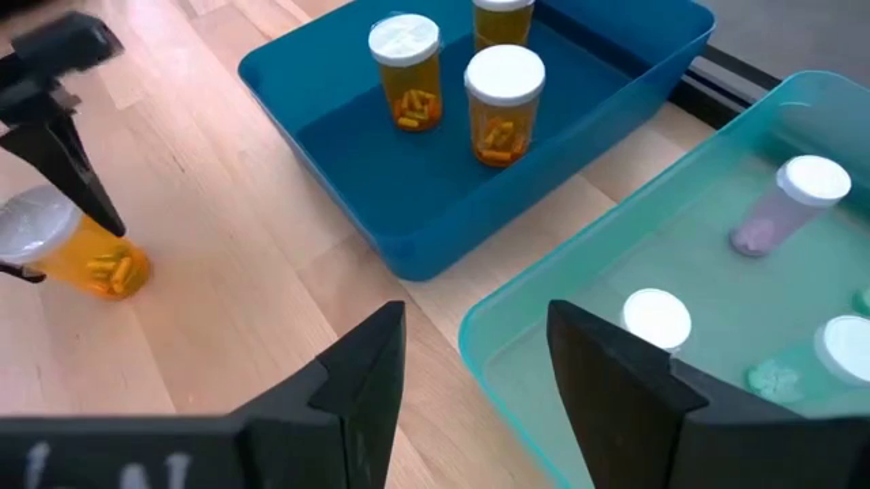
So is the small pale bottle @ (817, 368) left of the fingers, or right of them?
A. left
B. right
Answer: B
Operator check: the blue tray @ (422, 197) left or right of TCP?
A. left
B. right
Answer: A
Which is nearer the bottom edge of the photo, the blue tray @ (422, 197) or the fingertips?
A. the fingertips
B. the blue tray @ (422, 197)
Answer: A
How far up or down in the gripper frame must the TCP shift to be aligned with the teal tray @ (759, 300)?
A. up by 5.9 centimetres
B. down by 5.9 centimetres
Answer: B
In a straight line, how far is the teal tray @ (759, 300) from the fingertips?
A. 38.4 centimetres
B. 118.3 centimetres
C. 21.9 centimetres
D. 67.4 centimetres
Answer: C
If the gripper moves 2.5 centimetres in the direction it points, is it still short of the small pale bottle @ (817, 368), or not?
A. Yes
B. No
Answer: A
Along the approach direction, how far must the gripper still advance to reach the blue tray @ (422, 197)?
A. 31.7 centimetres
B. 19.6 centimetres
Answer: B
